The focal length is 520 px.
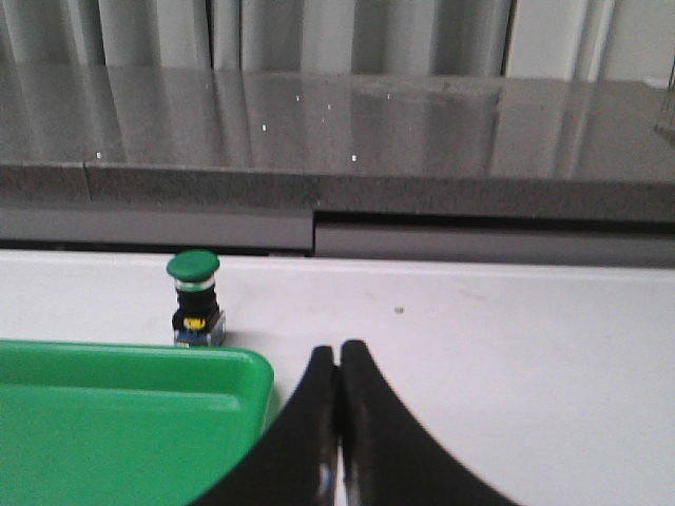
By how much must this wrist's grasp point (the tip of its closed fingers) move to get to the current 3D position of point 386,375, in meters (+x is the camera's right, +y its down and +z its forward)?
(0.036, 0.070, 0.277)

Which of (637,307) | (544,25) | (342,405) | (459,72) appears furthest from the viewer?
(459,72)

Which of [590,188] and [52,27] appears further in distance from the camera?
[52,27]

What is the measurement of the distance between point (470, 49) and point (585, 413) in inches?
33.35

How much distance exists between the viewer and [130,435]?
0.336 metres

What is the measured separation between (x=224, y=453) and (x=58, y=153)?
37.8cm

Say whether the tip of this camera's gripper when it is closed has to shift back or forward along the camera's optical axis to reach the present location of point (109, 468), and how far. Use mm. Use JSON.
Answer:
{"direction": "forward", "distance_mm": 196}

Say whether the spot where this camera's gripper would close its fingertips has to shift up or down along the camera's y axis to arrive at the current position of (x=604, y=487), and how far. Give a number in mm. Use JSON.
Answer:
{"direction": "down", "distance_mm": 114}

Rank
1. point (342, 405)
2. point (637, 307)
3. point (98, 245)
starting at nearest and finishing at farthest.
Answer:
point (342, 405), point (637, 307), point (98, 245)

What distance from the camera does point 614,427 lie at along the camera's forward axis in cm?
35.2

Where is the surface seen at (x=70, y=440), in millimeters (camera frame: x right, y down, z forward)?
(-167, 126, 331)

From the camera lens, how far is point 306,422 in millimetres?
80

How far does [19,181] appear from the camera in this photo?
520 millimetres

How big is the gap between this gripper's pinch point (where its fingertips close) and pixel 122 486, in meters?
0.248

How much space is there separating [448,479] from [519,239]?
51.9cm

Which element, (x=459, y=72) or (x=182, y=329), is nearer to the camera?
(x=182, y=329)

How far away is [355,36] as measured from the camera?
1.019 meters

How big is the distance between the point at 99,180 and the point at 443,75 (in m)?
0.783

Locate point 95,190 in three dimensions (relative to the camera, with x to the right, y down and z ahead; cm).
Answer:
(-23.8, -5.0, 52.2)

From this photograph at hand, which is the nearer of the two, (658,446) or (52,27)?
(658,446)

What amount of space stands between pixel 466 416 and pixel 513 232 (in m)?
0.251

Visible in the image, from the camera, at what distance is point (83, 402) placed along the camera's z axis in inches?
14.25

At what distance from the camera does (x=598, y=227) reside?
1.793ft

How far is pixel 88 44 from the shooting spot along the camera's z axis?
1.009 metres

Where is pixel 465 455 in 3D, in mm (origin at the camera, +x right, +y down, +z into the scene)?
(82, 135, 328)

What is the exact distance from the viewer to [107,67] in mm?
1004

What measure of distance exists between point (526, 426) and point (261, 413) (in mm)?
178
